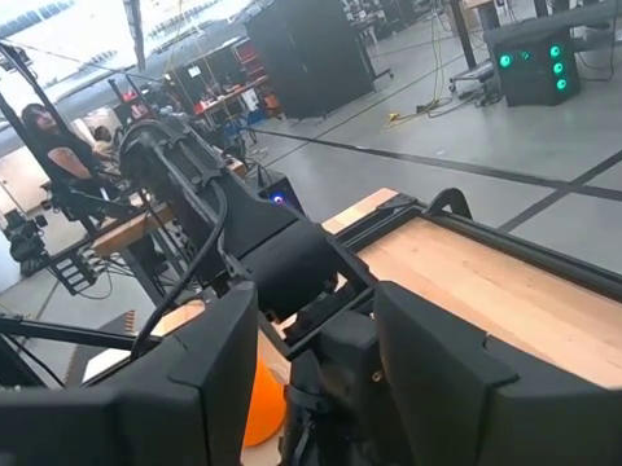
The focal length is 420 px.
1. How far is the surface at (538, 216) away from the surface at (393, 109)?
307 centimetres
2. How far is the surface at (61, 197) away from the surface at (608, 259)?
254 centimetres
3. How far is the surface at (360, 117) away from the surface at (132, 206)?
365 centimetres
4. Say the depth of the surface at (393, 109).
486 centimetres
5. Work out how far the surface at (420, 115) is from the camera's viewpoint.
436 centimetres
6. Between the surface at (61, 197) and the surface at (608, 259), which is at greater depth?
the surface at (61, 197)
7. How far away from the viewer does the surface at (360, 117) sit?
515 centimetres
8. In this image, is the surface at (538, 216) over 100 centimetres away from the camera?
yes
